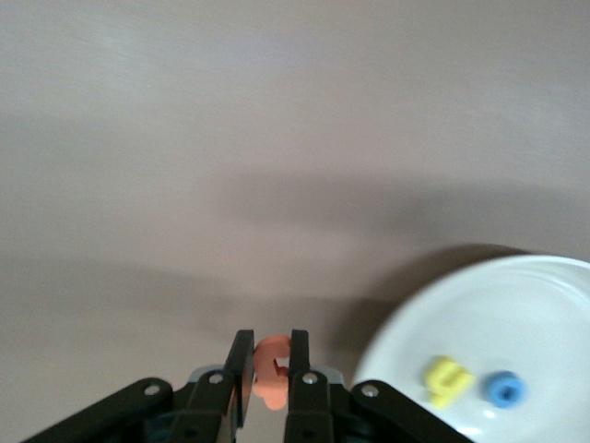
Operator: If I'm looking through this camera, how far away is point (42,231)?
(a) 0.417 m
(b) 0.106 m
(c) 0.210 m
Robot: (c) 0.210 m
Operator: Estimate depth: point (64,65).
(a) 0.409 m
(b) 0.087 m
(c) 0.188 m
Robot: (c) 0.188 m
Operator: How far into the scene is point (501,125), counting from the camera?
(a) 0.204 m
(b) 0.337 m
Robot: (a) 0.204 m
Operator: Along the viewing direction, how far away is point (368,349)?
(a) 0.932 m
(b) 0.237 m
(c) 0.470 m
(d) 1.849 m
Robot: (b) 0.237 m
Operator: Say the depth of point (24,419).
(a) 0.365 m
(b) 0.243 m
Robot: (b) 0.243 m
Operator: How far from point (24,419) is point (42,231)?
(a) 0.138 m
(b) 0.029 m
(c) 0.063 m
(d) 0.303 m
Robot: (a) 0.138 m
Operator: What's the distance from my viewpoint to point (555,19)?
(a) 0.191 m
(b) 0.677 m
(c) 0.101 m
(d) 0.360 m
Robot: (a) 0.191 m
